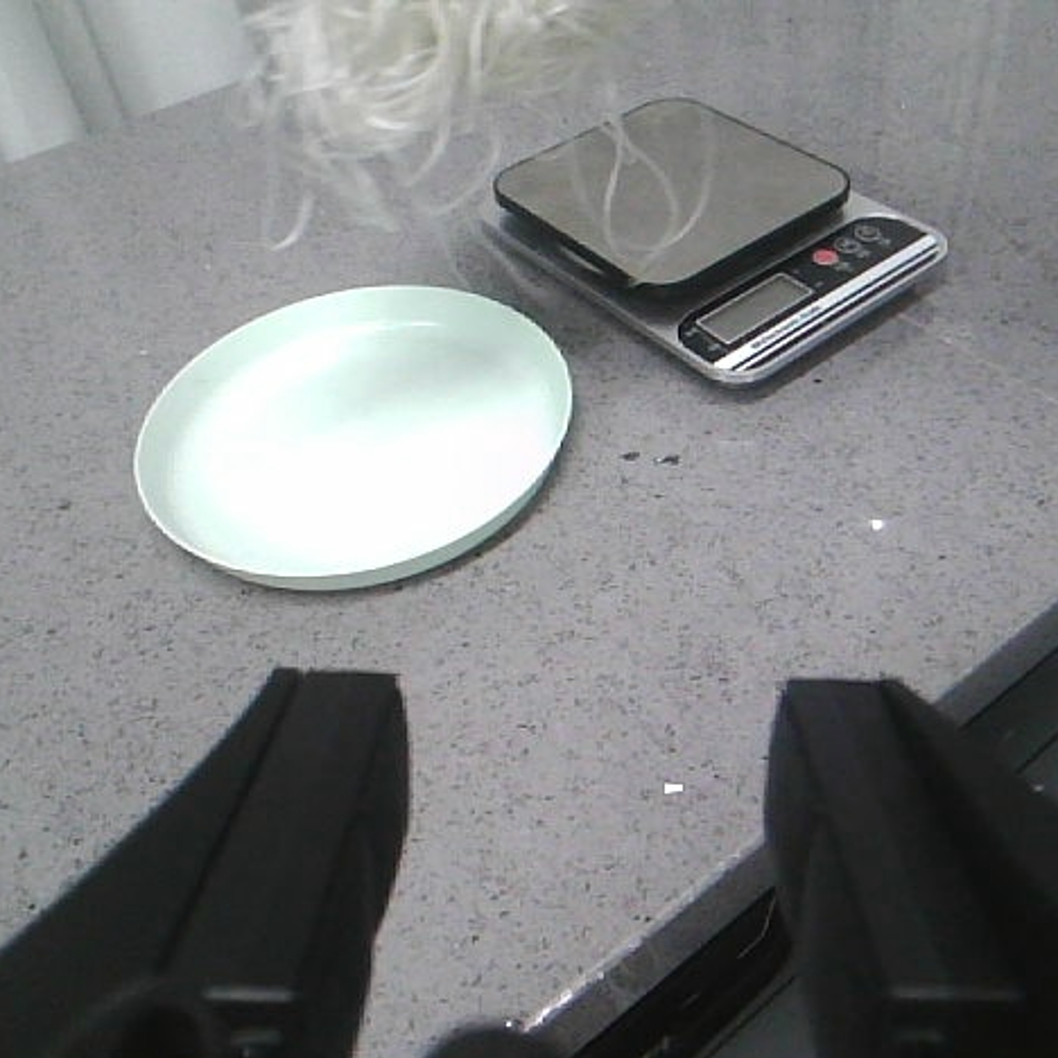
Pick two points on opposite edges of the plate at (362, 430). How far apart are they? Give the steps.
Physical span ≈ 17.9 cm
Edge pixels: (139, 486), (569, 391)
Span in pixels = √((569 - 139)² + (486 - 391)²) = 440 px
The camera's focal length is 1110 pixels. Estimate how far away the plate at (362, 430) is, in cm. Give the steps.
Distance = focal length × physical span / span in pixels = 1110 × 17.9 / 440 = 45.2 cm
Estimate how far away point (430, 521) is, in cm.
44.3
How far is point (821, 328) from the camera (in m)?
0.484
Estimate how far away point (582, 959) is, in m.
0.321
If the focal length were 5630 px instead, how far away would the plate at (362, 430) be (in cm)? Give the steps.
Distance = focal length × physical span / span in pixels = 5630 × 17.9 / 440 = 229.0 cm
